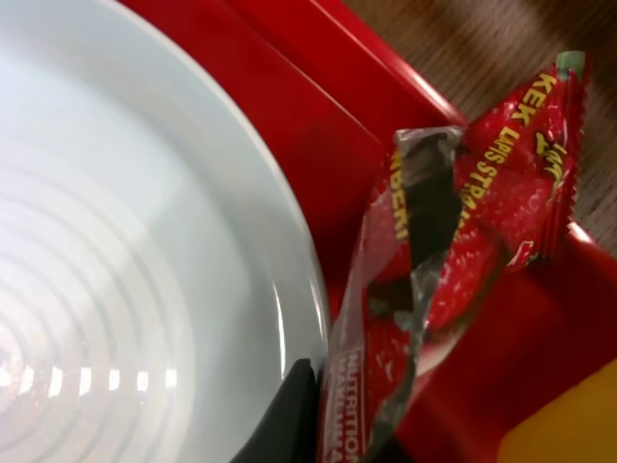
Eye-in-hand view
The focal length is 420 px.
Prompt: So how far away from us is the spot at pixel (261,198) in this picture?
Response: Roughly 105mm from the viewpoint.

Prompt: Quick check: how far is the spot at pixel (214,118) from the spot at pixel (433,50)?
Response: Somewhere around 65mm.

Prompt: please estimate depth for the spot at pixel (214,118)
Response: 103mm or so.

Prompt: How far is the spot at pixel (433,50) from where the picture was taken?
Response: Somewhere near 117mm.

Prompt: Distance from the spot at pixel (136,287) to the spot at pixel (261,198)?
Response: Around 42mm, point to point.

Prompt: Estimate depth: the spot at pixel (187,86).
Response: Estimated at 101mm.

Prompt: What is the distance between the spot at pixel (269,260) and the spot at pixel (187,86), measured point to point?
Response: approx 46mm

